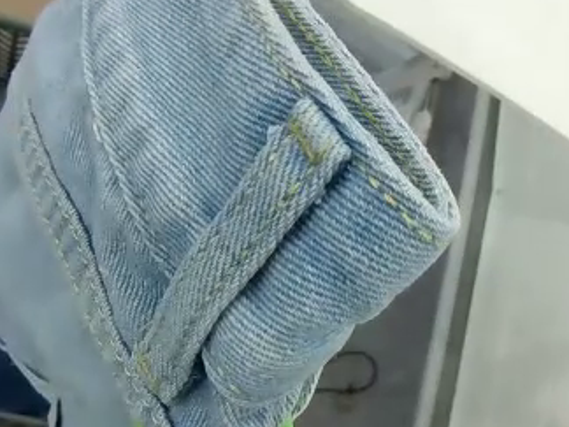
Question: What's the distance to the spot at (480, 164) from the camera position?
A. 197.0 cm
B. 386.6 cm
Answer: A

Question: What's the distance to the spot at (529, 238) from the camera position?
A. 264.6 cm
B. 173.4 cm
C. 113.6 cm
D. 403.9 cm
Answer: B

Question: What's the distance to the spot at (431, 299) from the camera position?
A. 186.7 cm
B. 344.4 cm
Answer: A

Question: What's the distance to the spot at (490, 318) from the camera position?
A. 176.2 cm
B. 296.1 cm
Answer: A

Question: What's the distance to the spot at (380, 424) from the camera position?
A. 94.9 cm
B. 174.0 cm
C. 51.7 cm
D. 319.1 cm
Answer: B

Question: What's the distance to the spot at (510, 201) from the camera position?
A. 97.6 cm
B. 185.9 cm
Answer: B

